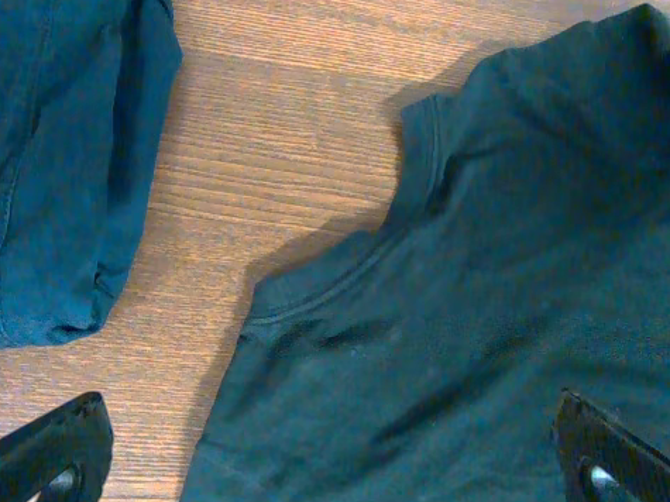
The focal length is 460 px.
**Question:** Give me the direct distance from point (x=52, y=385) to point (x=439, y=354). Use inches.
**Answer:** approx. 8.1 inches

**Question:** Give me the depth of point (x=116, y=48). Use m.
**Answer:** approx. 0.244 metres

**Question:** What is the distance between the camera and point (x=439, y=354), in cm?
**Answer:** approx. 25.9 centimetres

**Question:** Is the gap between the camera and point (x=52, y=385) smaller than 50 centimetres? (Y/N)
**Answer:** Y

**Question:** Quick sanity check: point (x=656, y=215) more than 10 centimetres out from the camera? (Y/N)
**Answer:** Y

